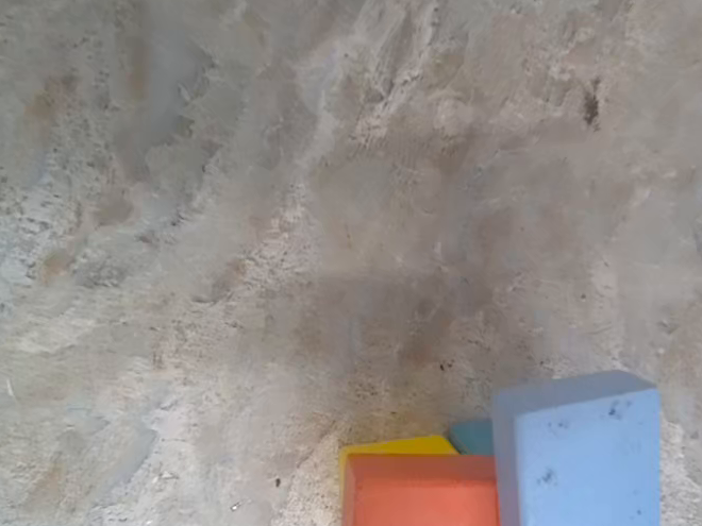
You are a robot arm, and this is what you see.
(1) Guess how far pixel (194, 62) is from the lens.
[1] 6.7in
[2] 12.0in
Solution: 1
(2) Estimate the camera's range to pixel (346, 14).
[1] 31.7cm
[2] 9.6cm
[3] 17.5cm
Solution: 3
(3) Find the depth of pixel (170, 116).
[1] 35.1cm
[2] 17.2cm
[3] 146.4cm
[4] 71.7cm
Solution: 2
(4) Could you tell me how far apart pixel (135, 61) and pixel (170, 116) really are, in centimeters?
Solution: 1.3cm.
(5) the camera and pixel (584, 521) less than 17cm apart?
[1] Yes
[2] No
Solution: 1
